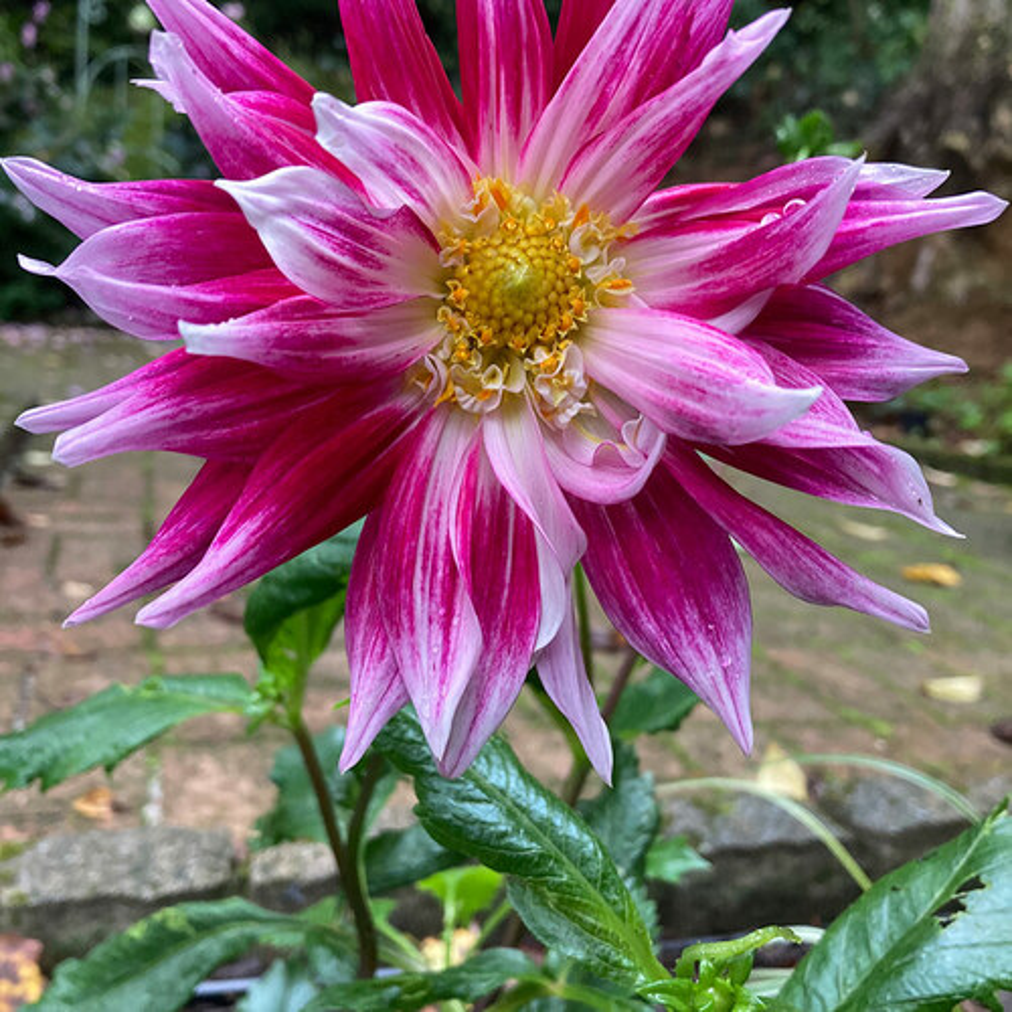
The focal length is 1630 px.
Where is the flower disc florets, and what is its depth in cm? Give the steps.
Position in the image: (523, 298)
Endpoints: (494, 407), (537, 201)
Size in pixels = √((537 − 494)² + (407 − 201)²) = 210 px
Actual size ≈ 3.2 cm
Depth = focal length × actual size / size in pixels = 1630 × 3.2 / 210 = 24.8 cm
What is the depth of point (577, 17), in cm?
23.7
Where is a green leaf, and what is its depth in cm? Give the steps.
Position in the image: (531, 853)
Endpoints: (391, 721), (662, 976)
Size in pixels = √((662 − 391)² + (976 − 721)²) = 372 px
Actual size ≈ 5.7 cm
Depth = focal length × actual size / size in pixels = 1630 × 5.7 / 372 = 25.0 cm
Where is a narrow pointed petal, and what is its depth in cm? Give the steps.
Position in the image: (428, 575)
Endpoints: (428, 417), (440, 757)
Size in pixels = √((440 − 428)² + (757 − 417)²) = 340 px
Actual size ≈ 4.7 cm
Depth = focal length × actual size / size in pixels = 1630 × 4.7 / 340 = 22.5 cm
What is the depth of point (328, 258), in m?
0.218
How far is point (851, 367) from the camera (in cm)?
23.2
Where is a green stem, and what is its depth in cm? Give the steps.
Position in the image: (339, 853)
Endpoints: (298, 717), (375, 972)
Size in pixels = √((375 − 298)² + (972 − 717)²) = 266 px
Actual size ≈ 5.1 cm
Depth = focal length × actual size / size in pixels = 1630 × 5.1 / 266 = 31.3 cm
